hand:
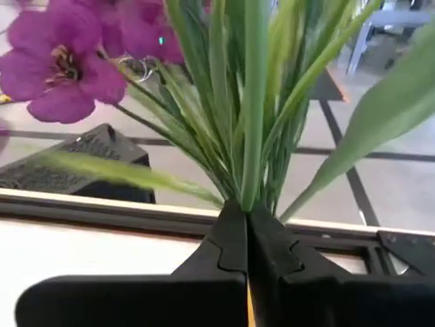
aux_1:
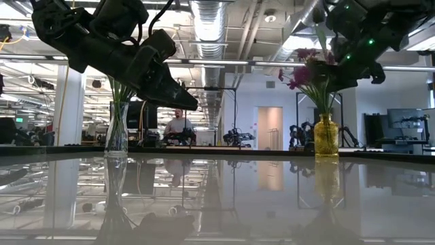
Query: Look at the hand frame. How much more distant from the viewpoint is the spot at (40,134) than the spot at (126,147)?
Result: About 105.3cm further away.
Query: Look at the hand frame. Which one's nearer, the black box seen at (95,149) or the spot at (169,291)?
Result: Looks like the spot at (169,291).
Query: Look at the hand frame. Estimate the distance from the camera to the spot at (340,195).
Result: About 162.3cm from the camera.
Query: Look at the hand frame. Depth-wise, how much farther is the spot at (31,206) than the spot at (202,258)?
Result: The spot at (31,206) is farther by 27.2cm.
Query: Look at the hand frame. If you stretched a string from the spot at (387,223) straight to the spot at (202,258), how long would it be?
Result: It's about 169.0cm.
